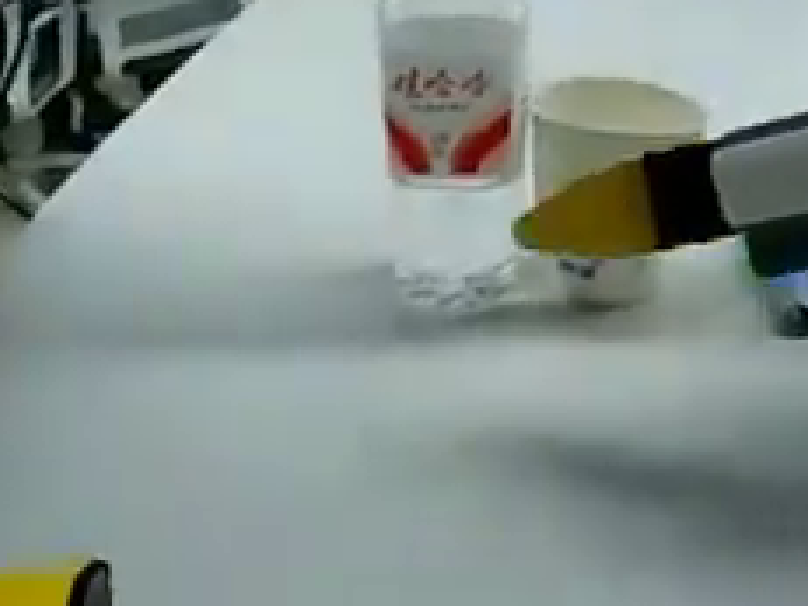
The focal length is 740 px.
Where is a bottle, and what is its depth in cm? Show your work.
Location: (456, 12)
Endpoints: (383, 82), (522, 82)
Size in pixels = 522 − 383 = 139 px
Actual size ≈ 4.9 cm
Distance from the camera = focal length × actual size / size in pixels = 740 × 4.9 / 139 = 26.1 cm
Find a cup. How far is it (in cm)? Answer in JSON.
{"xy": [589, 134], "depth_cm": 26.5}
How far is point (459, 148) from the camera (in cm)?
26.1
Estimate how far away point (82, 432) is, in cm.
23.8
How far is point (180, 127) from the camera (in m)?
0.480
